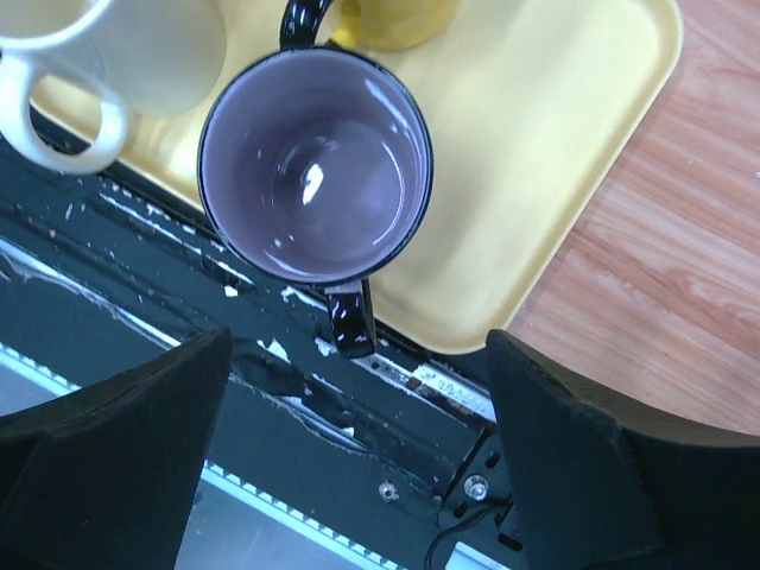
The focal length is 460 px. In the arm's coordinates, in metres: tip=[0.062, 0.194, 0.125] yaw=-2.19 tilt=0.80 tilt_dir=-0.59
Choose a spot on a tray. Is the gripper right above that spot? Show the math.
Tray: pixel (534, 89)
Where the gripper would land: (364, 323)
Gap right in the image ≈ 0.088 m
Gap up in the image ≈ 0.117 m
Image right, in the arm's axes = (cos(yaw), sin(yaw)) = (cos(-2.19), sin(-2.19)) = (-0.580, -0.814)
Image up, in the arm's axes = (-sin(yaw), cos(yaw)) = (0.814, -0.580)
Move = gap right × image right + gap up × image up = 0.088 × (-0.580, -0.814) + 0.117 × (0.814, -0.580) = (0.044, -0.139) m
Target = tip + move = (0.062, 0.194) + (0.044, -0.139) = (0.106, 0.055) m
Length of the move = √(0.044² + (-0.139)²) = 0.146 m
Lined up (within 0.02 m)? 0.146 ≥ 0.02, so no
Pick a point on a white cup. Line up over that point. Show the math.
White cup: pixel (149, 56)
Where the gripper would land: (364, 323)
Gap right in the image ≈ -0.096 m
Gap up in the image ≈ 0.114 m
Image right, in the arm's axes = (cos(yaw), sin(yaw)) = (cos(-2.19), sin(-2.19)) = (-0.580, -0.814)
Image up, in the arm's axes = (-sin(yaw), cos(yaw)) = (0.814, -0.580)
Move = gap right × image right + gap up × image up = -0.096 × (-0.580, -0.814) + 0.114 × (0.814, -0.580) = (0.148, 0.012) m
Target = tip + move = (0.062, 0.194) + (0.148, 0.012) = (0.210, 0.206) m
Length of the move = √(0.148² + 0.012²) = 0.148 m
Lined up before the move (within 0.02 m)? 0.148 ≥ 0.02, so no
